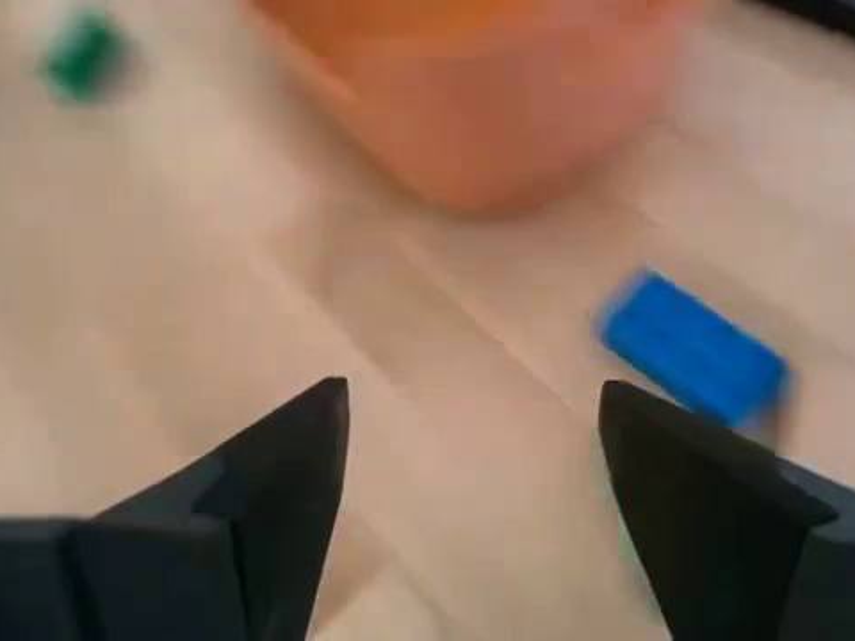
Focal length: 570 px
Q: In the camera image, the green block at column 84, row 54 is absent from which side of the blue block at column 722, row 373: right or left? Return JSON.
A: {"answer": "right"}
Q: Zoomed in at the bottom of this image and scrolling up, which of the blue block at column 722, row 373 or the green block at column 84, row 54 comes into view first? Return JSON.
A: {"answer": "the blue block"}
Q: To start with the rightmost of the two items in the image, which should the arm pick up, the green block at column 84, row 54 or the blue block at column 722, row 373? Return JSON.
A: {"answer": "the blue block"}
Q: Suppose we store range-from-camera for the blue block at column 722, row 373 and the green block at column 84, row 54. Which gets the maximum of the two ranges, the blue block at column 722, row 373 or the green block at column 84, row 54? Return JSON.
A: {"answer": "the green block"}
